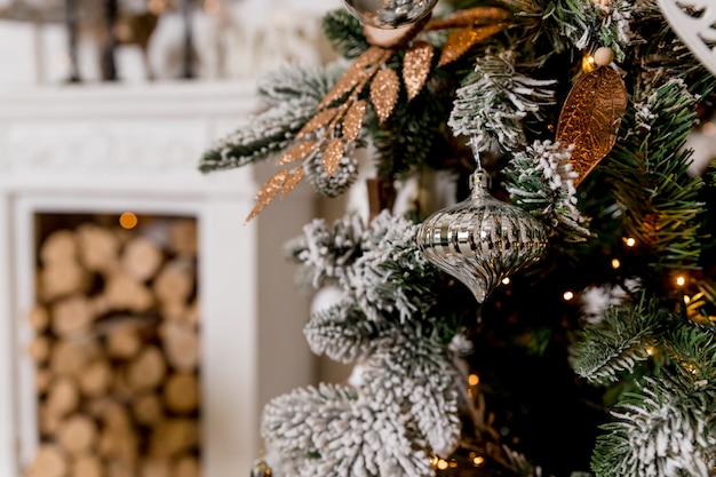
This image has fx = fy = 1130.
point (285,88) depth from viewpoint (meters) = 0.882
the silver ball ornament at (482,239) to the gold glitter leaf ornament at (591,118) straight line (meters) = 0.108
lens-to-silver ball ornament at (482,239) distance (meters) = 0.689
